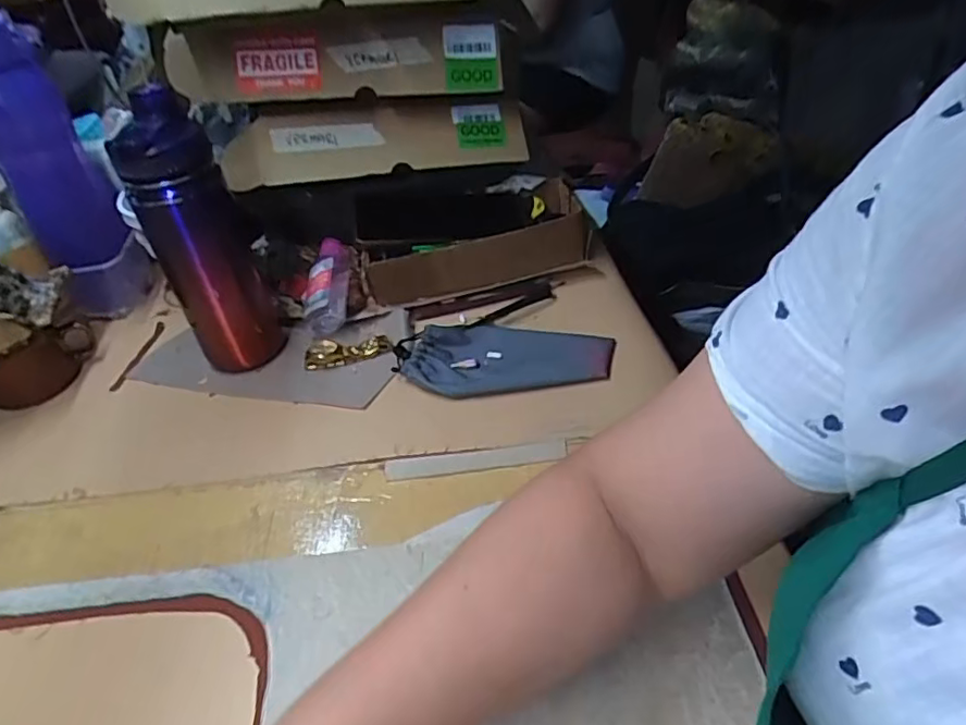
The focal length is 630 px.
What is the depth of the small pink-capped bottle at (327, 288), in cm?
62.7
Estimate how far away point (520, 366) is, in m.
0.547
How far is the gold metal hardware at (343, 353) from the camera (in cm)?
57.8
